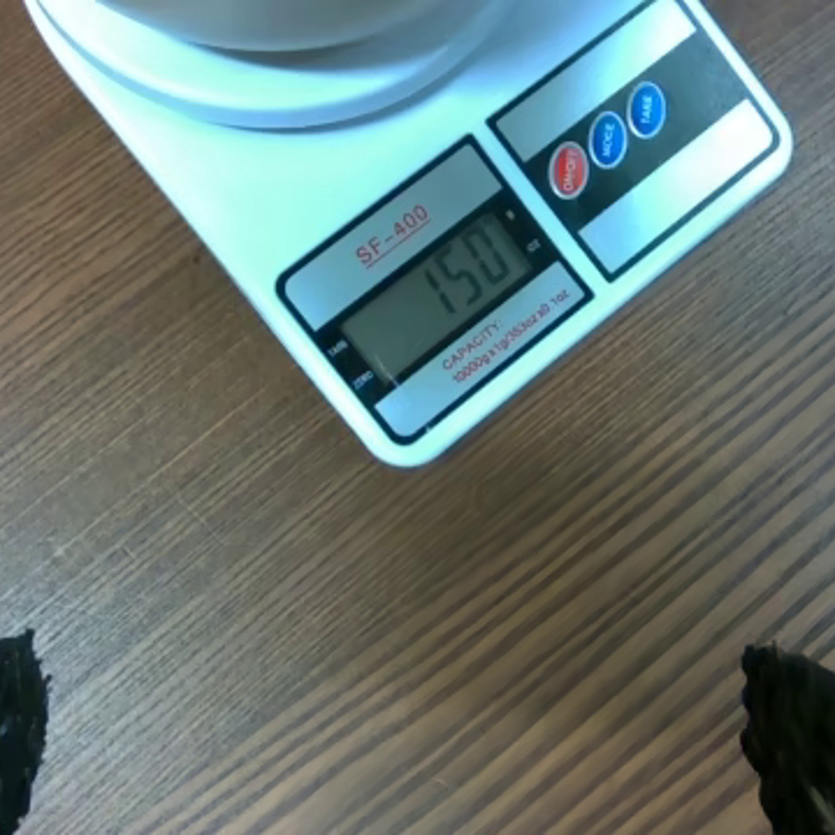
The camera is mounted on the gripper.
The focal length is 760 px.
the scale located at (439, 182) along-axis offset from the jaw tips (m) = 0.137
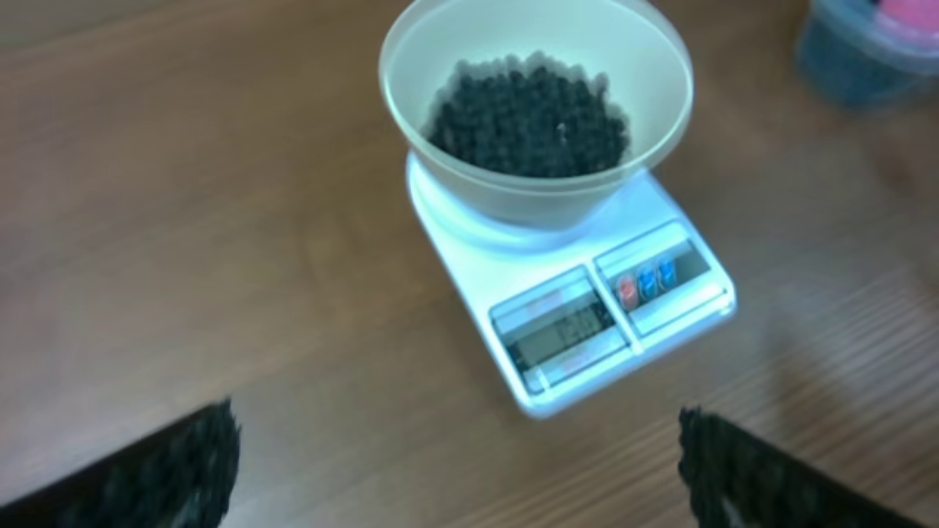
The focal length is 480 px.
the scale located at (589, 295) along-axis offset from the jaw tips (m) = 0.174
